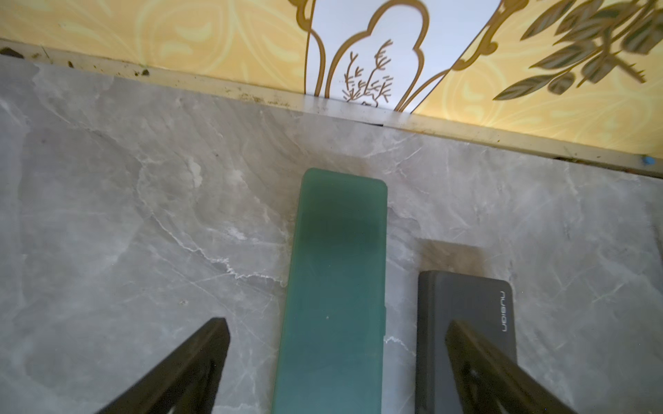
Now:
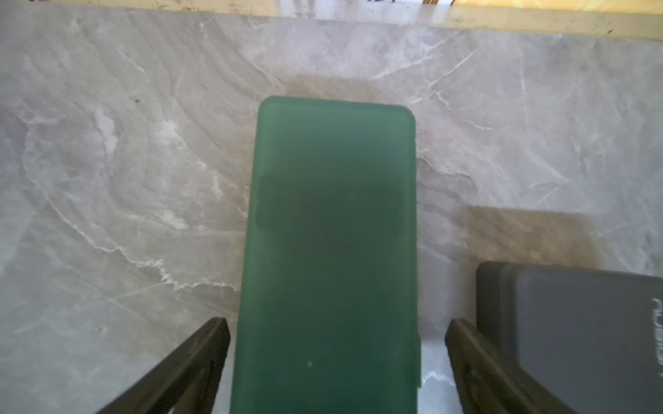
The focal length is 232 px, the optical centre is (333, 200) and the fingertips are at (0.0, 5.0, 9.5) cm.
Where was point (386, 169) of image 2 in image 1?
[371, 213]
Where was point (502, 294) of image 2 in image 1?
[429, 287]
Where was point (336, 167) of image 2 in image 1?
[344, 210]
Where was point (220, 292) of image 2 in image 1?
[264, 281]
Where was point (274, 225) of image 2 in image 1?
[309, 240]
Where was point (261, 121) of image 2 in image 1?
[304, 181]
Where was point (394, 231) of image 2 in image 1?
[374, 248]
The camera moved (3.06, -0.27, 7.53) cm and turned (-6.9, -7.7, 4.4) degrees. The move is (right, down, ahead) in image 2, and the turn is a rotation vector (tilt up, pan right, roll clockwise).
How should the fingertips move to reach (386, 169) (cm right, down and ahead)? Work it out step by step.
Match in image 1: (371, 213)
Lens distortion: small
Without the rotation = (371, 213) rotated by (6.9, 7.7, -4.4) degrees = (404, 181)
Disparity in x = 404 - 386 = 18 px
Pixels from centre = 404 - 333 = 71 px
Depth = (focal length × move right - pixels from centre × move ahead) / disparity = (232 × 3.06 - 71 × 7.53) / 18 = (709.92 - 534.63) / 18 = 175.29 / 18 = 9.7 cm
Right of the camera = (x - centre x) × depth / focal length = (386 - 333) × 9.7 / 232 = 2.2 cm
Down from the camera = (y - centre y) × depth / focal length = (169 - 200) × 9.7 / 232 = -1.3 cm
From the fingertips = (right, down, depth) - fingertips = (2.2, -1.3, 9.7) - (0.0, 5.0, 9.5) = (2.2, -6.3, 0.2) cm
If I closed now, would that point be between the fingertips? no
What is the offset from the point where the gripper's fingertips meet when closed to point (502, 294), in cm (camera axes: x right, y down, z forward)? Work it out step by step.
Match in image 1: (429, 287)
Lens distortion: small, but non-square pixels can throw off triangulation
Depth ≈ 9.8 cm
Right of the camera ≈ 7.1 cm
Down from the camera ≈ 3.7 cm
From the fingertips = (right, down, depth) - fingertips = (7.1, 3.7, 9.8) - (0.0, 5.0, 9.5) = (7.1, -1.3, 0.3) cm
If I closed now, would that point be between the fingertips? no
